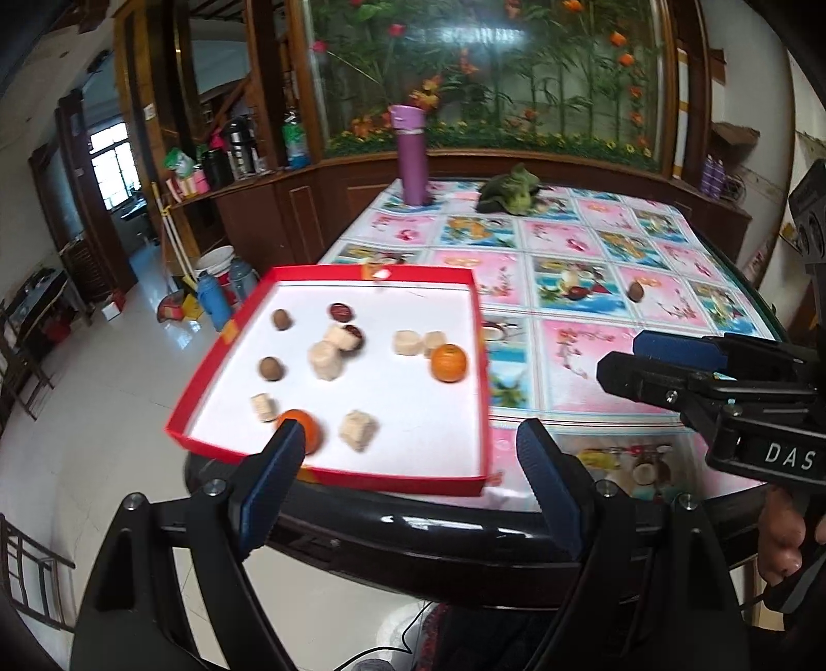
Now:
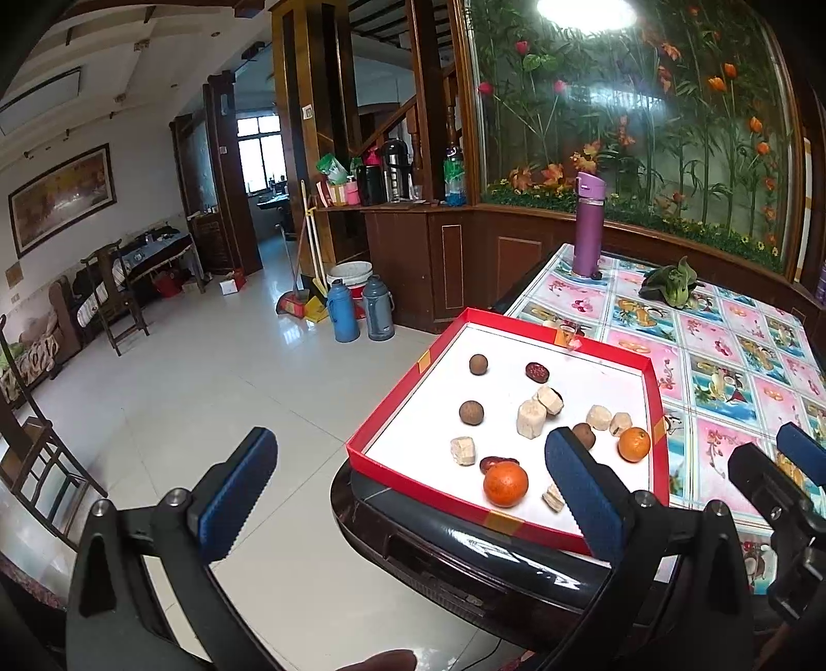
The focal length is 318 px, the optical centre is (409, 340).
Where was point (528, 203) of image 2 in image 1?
[372, 149]
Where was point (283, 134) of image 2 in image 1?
[130, 140]
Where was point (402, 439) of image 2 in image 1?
[217, 410]
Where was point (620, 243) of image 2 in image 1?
[472, 168]
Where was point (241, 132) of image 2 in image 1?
[95, 148]
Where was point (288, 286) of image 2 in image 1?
[164, 292]
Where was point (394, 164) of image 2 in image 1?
[237, 142]
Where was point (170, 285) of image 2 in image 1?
[58, 328]
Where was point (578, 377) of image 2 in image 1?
[391, 306]
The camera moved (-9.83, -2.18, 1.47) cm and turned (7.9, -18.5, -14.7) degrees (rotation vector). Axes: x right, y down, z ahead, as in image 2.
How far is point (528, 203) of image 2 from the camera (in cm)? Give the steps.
Match in image 1: (372, 149)
Lens distortion: too large to triangulate
Estimated depth ≈ 131.9 cm
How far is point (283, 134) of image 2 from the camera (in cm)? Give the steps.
Match in image 1: (130, 140)
Lens distortion: too large to triangulate
Estimated depth ≈ 175.4 cm
